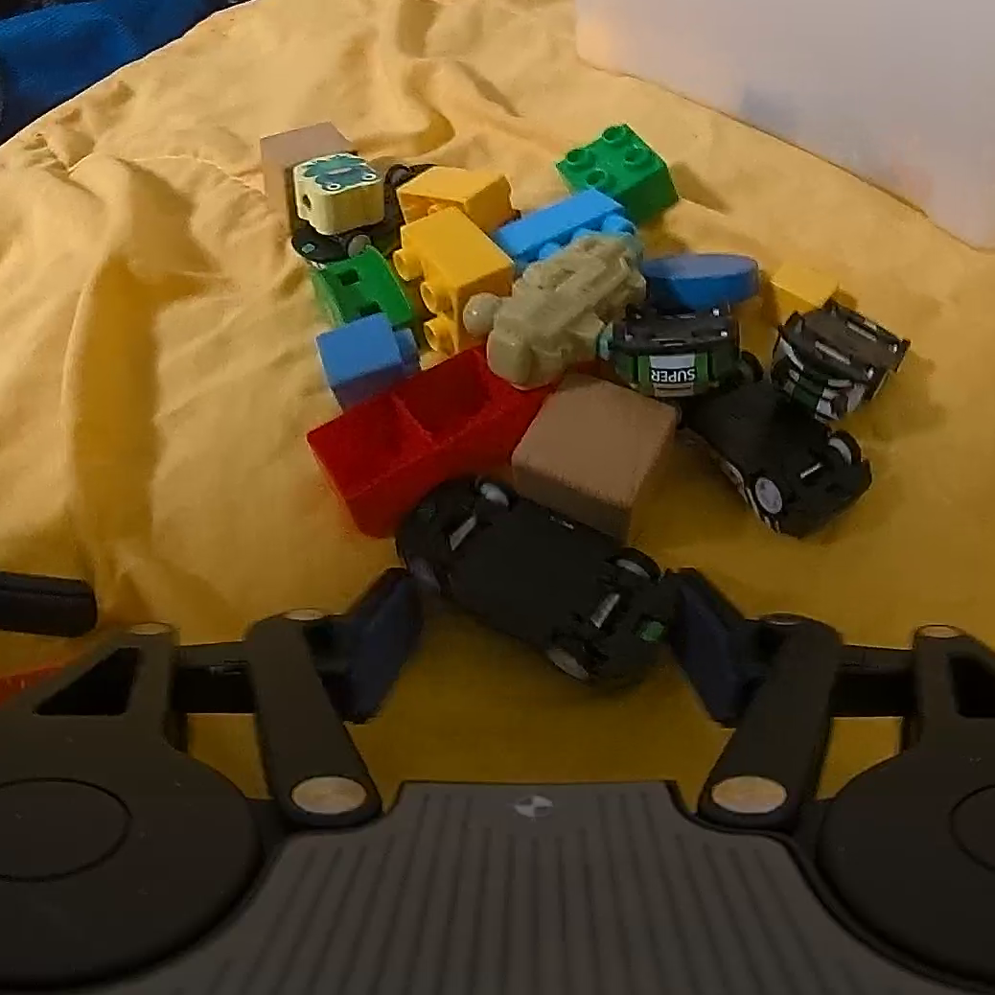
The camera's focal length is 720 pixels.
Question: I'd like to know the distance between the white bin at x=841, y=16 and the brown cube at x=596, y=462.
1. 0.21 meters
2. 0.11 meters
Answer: 1

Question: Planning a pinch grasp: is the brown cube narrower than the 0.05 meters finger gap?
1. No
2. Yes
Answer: 2

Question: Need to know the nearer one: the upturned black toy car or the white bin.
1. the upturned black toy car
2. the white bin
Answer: 1

